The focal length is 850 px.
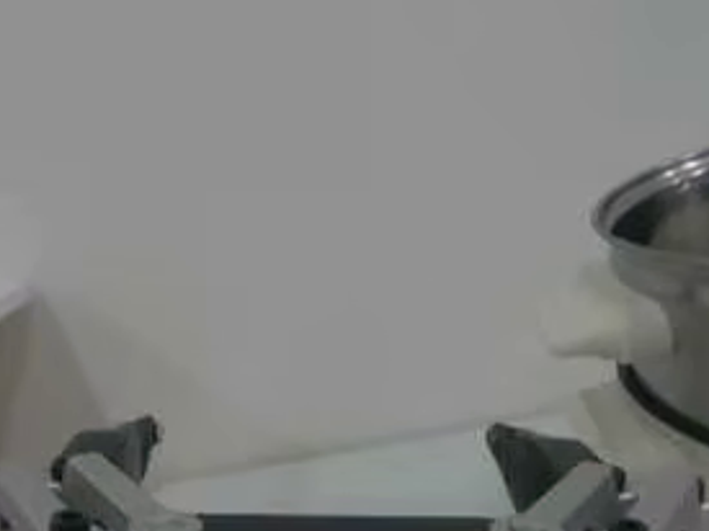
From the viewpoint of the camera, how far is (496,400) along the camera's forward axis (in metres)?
0.720

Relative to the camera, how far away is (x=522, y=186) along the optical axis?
2.234 ft

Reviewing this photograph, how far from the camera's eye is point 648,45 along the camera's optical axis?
649 mm

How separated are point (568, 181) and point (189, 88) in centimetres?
31.2

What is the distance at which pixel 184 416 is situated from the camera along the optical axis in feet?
2.445

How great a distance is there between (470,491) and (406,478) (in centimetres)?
5.9

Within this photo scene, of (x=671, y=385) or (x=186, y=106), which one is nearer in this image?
(x=671, y=385)

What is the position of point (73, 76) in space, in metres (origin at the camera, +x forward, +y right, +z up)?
(0.682, -0.234, 0.157)

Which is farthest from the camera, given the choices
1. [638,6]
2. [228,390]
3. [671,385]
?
[228,390]

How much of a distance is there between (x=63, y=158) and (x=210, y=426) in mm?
264

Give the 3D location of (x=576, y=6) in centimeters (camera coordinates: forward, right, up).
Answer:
(64.6, 16.7, 19.6)

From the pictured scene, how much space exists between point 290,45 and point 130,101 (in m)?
0.141

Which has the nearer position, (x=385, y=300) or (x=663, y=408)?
(x=663, y=408)

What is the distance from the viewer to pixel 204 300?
71.9 cm

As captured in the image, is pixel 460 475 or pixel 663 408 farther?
pixel 460 475

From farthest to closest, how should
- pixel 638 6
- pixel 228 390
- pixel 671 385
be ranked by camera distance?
pixel 228 390
pixel 638 6
pixel 671 385

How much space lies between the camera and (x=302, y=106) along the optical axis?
26.66 inches

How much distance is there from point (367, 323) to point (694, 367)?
41.8 cm

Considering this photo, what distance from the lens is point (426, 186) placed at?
2.250 feet

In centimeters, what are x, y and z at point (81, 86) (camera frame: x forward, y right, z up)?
(68.4, -22.8, 14.8)

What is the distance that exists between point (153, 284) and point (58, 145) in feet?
0.468

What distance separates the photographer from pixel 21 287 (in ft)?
2.377

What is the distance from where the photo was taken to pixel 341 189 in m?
0.690
